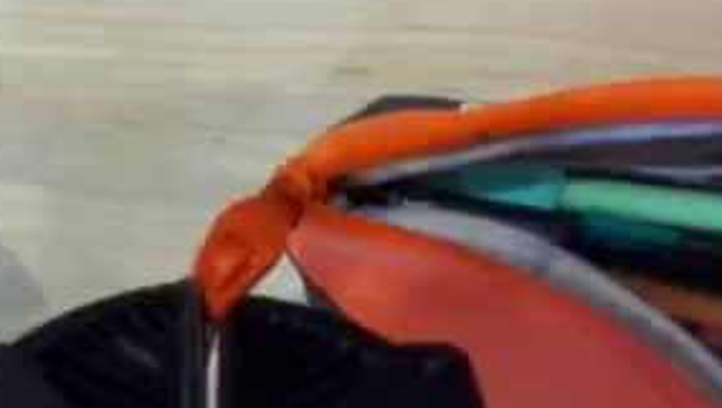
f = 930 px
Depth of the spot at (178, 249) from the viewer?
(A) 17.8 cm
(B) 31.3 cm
B
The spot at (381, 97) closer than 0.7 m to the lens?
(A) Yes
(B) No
A
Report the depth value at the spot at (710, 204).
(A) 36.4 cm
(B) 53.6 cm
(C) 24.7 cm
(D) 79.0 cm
C
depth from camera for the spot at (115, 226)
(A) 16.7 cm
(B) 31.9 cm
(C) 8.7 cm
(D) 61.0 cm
B
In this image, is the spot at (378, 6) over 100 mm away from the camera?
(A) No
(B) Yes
B
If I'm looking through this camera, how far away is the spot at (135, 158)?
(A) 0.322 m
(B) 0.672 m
A
